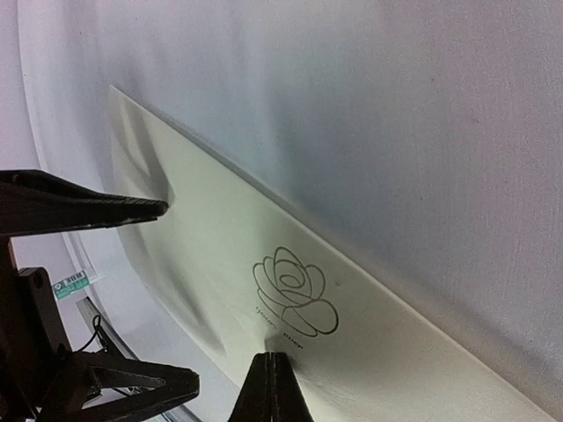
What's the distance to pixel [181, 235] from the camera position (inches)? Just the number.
4.2
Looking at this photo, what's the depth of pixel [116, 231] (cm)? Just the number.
17.2
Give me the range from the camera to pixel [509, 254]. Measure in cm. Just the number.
3.8
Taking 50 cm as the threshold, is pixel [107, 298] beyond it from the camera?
no
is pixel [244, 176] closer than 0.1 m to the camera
yes
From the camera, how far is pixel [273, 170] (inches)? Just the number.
2.6
